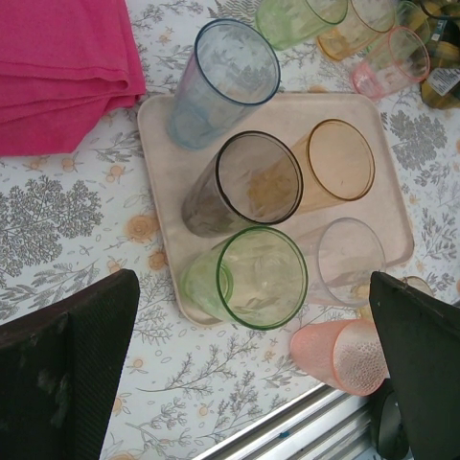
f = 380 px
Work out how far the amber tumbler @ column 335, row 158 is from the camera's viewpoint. 0.365m
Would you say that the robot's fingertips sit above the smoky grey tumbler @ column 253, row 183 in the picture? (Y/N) N
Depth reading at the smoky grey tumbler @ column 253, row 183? 0.396m
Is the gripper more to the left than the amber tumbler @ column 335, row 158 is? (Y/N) Y
